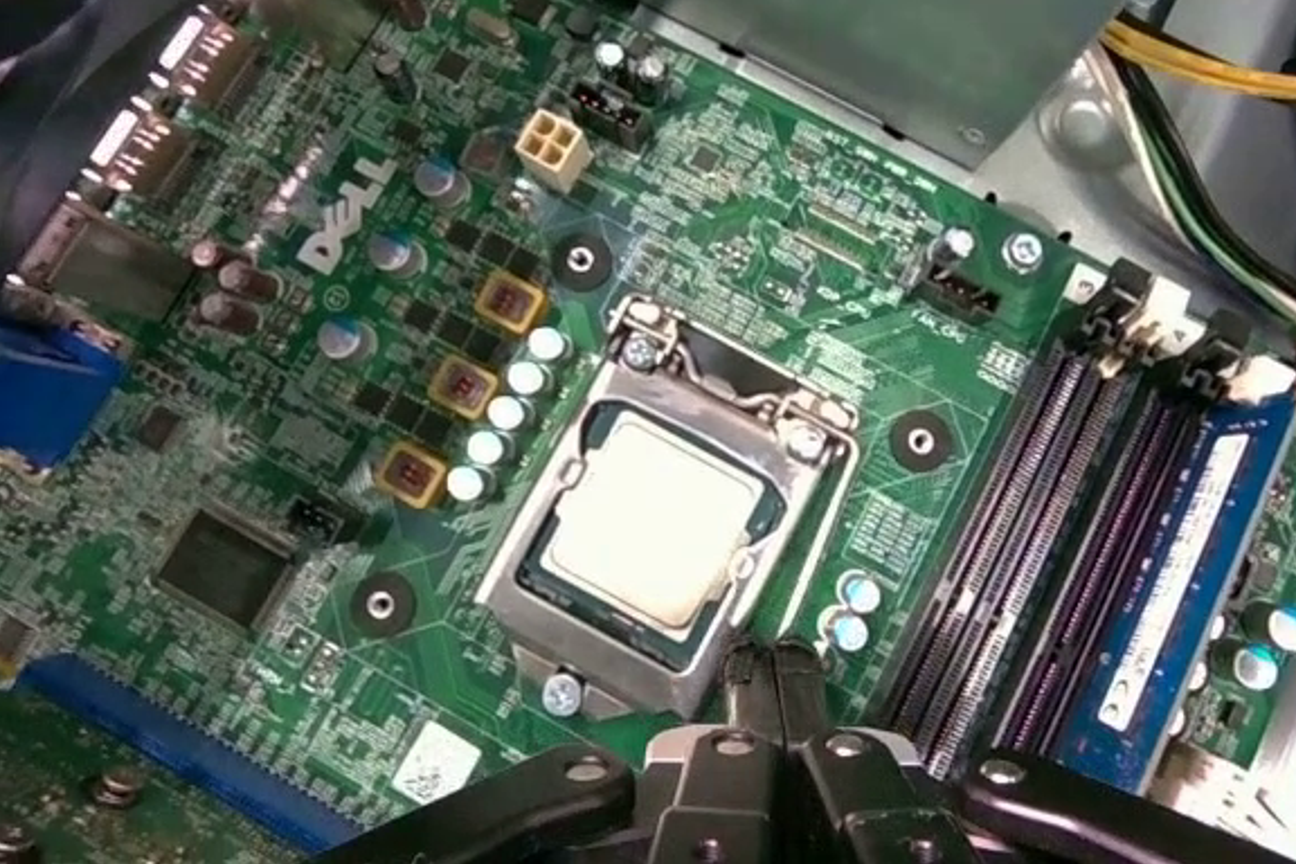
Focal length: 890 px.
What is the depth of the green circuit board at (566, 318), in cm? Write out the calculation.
Actual size ≈ 16.0 cm
Endpoints: (316, 794), (703, 60)
Size in the image = √((703 − 316)² + (794 − 60)²) = 830 px
Depth = focal length × actual size ÷ size in the image = 890 × 16.0 ÷ 830 = 17.2 cm
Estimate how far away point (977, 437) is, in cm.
17.4
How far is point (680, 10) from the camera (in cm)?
19.2
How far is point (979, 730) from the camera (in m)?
0.162
